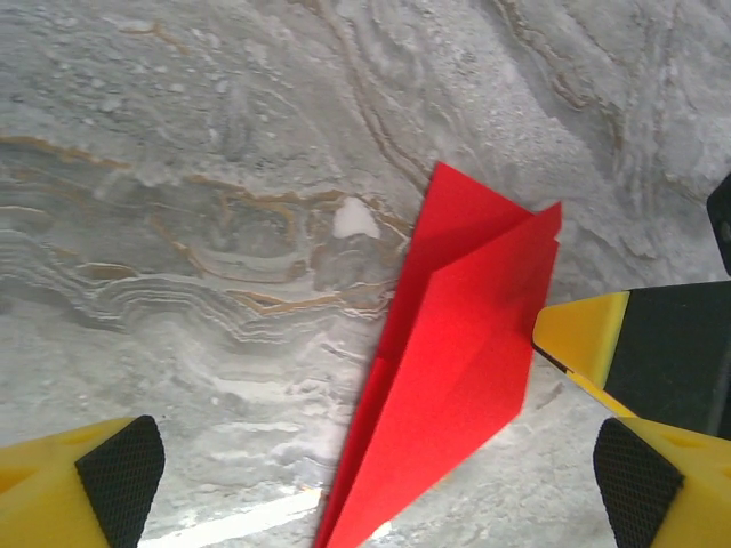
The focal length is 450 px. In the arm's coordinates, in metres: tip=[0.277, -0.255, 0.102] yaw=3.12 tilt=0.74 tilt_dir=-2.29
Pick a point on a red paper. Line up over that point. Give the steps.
Red paper: pixel (448, 379)
Where the gripper would land: (260, 386)
Error right in the picture ≈ 0.086 m
Error up in the picture ≈ -0.002 m
Picture right, in the arm's axes = (cos(yaw), sin(yaw)) = (cos(3.12), sin(3.12)) = (-1.000, 0.022)
Picture up, in the arm's axes = (-sin(yaw), cos(yaw)) = (-0.022, -1.000)
Move = error right × picture right + error up × picture up = 0.086 × (-1.000, 0.022) + (-0.002) × (-0.022, -1.000) = (-0.086, 0.004) m
Goal = tip + move = (0.277, -0.255) + (-0.086, 0.004) = (0.191, -0.251) m
Length of the move = √((-0.086)² + 0.004²) = 0.086 m
Lined up before moving (within 0.02 m)? 0.086 ≥ 0.02, so no
